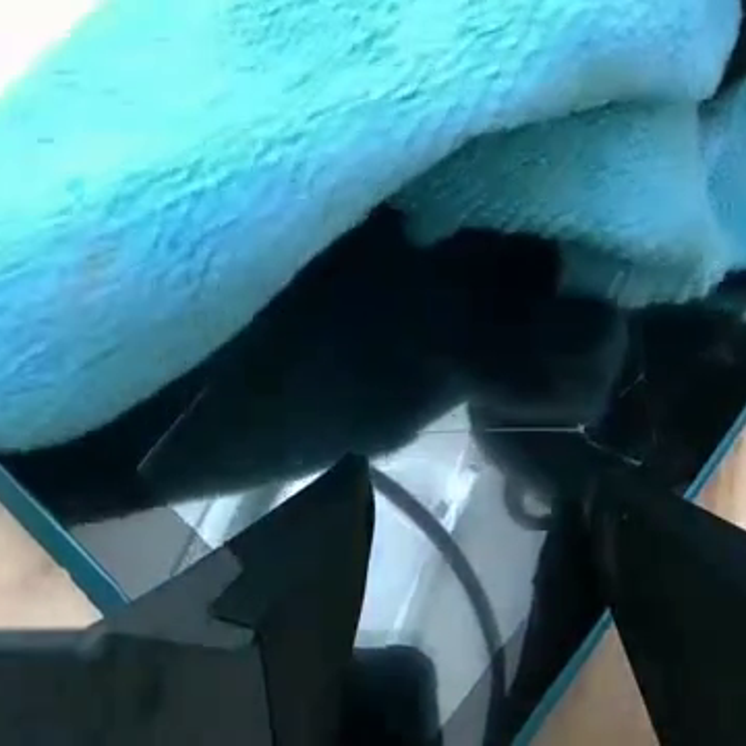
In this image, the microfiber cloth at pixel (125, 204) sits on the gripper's left.
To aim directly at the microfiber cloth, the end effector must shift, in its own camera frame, up.
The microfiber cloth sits 8.5 cm from the camera.
